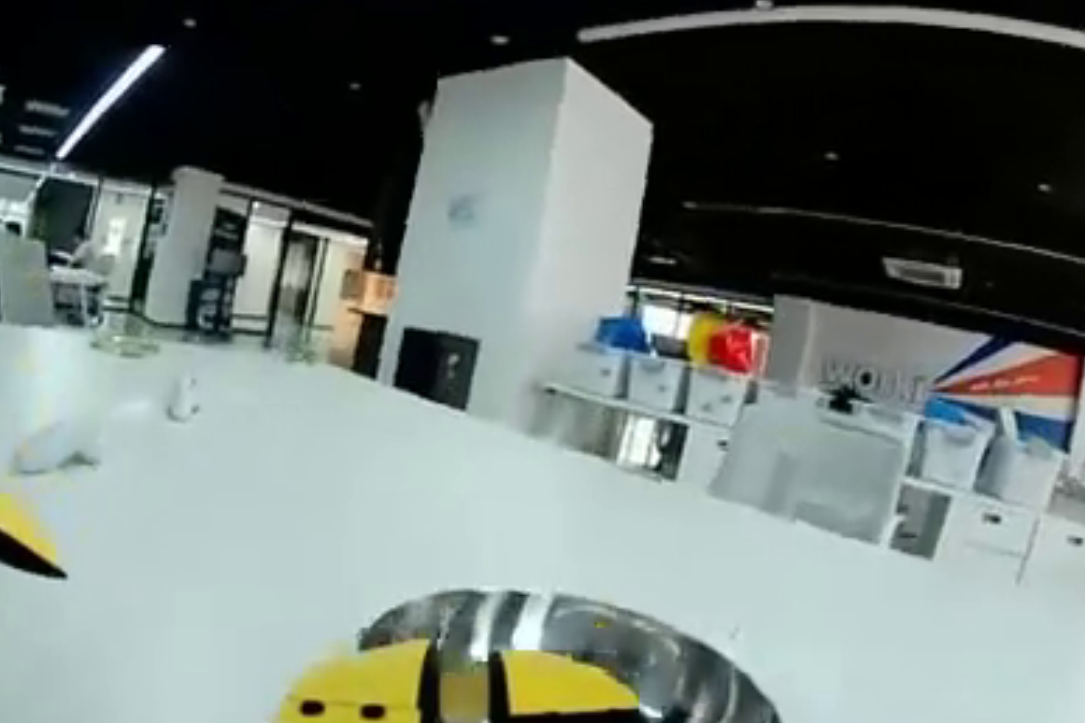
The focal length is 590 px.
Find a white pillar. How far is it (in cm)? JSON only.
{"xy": [534, 163], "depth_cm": 306.9}
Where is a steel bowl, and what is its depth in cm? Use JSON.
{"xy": [713, 721], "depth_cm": 22.1}
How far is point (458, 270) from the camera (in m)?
3.332
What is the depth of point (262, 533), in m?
0.527
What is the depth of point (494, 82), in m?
3.316
